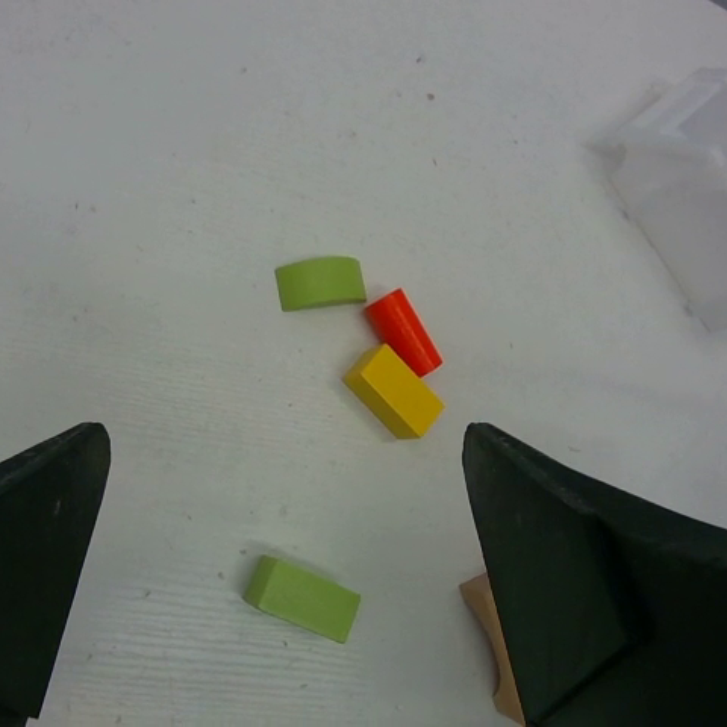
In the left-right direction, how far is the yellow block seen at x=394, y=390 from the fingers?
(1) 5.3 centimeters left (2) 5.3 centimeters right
2
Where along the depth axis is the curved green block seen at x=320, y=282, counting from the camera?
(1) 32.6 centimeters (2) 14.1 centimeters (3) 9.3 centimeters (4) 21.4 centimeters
1
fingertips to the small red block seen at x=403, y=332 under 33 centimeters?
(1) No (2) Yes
2
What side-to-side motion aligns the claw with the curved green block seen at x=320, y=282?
1.4 centimeters right
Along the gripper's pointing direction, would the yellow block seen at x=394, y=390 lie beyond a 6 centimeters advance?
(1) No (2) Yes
2
